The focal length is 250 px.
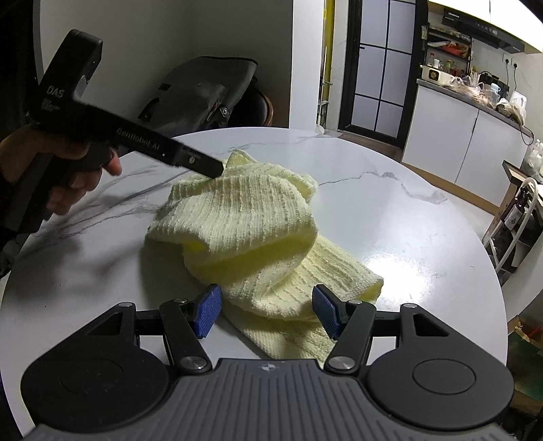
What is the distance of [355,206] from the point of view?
26.7 cm

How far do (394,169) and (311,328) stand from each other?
294 millimetres

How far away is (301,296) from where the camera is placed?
0.160m

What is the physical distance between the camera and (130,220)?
24.2 centimetres

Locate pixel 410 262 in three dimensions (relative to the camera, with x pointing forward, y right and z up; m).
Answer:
(0.205, 0.130, -0.030)

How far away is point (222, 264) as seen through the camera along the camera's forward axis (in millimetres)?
164

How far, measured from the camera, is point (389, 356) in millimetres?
55

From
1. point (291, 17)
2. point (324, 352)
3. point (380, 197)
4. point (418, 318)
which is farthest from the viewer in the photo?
point (291, 17)

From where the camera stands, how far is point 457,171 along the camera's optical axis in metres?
1.487

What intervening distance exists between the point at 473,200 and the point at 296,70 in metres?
1.751

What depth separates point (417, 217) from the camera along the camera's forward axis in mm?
256

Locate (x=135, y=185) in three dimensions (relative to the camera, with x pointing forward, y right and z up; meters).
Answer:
(0.296, -0.176, 0.059)

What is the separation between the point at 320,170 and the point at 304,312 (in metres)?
0.225

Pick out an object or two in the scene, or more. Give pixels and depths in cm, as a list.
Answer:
- chair (260, 108): 70.8 cm
- pale yellow ribbed towel (244, 224): 16.8 cm
- round white marble table (390, 217): 25.5 cm

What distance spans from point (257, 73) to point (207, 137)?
50.0 cm

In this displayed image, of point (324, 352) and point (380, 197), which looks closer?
point (324, 352)

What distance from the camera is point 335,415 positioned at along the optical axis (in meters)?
0.039

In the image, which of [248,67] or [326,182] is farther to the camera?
[248,67]
